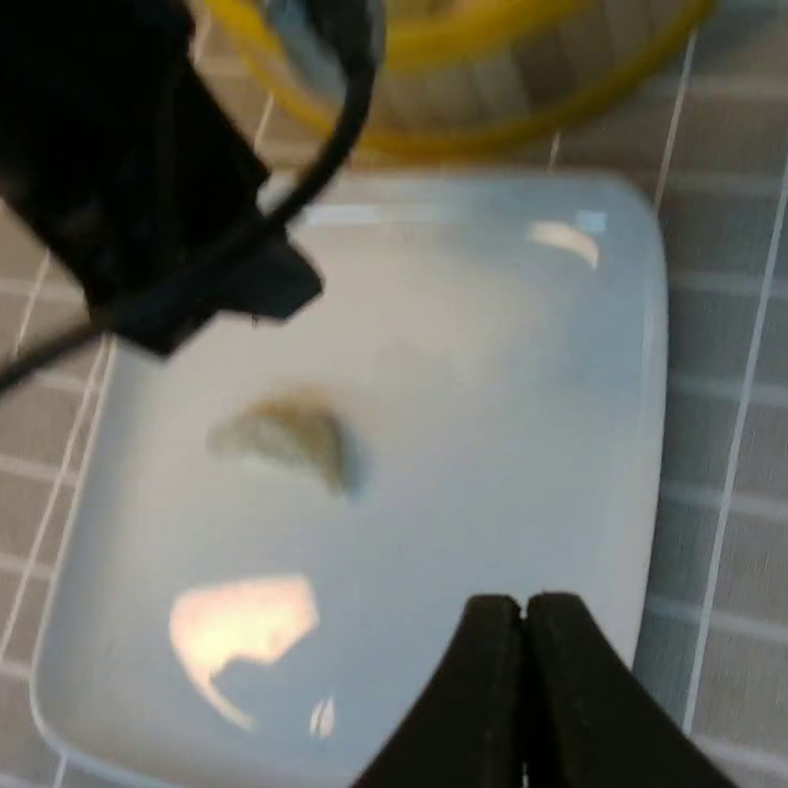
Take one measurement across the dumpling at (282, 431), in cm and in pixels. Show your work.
Actual size ≈ 5.5 cm
Opposite edges: (234, 416), (355, 456)
Apparent size = √((355 - 234)² + (456 - 416)²) = 127 px
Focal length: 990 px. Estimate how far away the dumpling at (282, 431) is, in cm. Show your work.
Distance from the camera = focal length · actual size / apparent size = 990 · 5.5 / 127 = 42.9 cm
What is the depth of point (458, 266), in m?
0.405
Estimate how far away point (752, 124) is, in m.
0.392
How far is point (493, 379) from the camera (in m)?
0.389
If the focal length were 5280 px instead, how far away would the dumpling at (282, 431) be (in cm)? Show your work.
Distance from the camera = focal length · actual size / apparent size = 5280 · 5.5 / 127 = 228.7 cm
